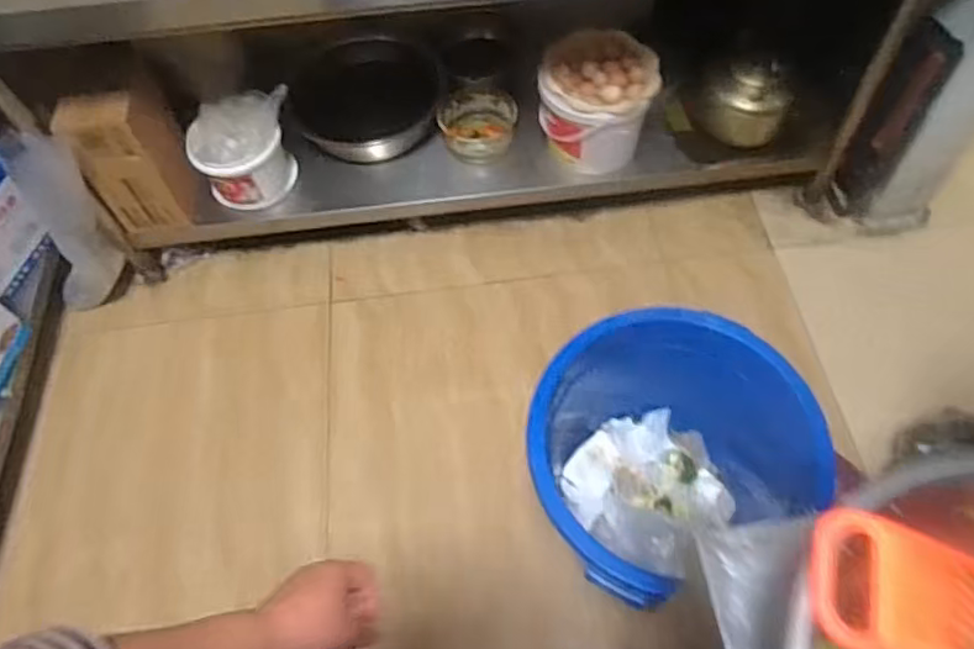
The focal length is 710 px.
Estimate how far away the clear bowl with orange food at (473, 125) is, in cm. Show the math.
Endpoints: (437, 121), (518, 121)
Actual size ~ 19.9 cm
Size in the image = 518 - 437 = 81 px
Distance from the camera = focal length * actual size / size in the image = 710 * 19.9 / 81 = 174.4 cm
